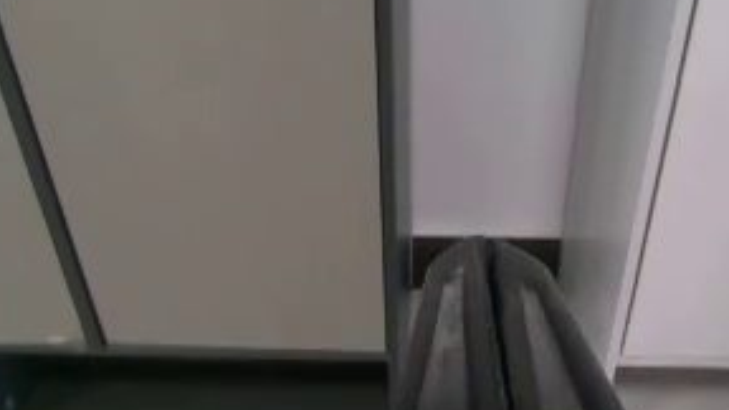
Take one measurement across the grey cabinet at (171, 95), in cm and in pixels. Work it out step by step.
Physical span ≈ 19.9 cm
Edges: (27, 100), (376, 90)
Span in pixels = √((376 - 27)² + (100 - 90)²) = 349 px
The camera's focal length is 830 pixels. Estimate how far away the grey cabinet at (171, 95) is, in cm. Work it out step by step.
Distance from the camera = focal length · physical span / span in pixels = 830 · 19.9 / 349 = 47.3 cm
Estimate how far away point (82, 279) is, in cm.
54.7
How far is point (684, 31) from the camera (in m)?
0.43
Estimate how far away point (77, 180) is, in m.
0.50
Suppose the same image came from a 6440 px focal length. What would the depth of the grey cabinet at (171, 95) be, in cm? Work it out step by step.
Distance from the camera = focal length · physical span / span in pixels = 6440 · 19.9 / 349 = 367.2 cm
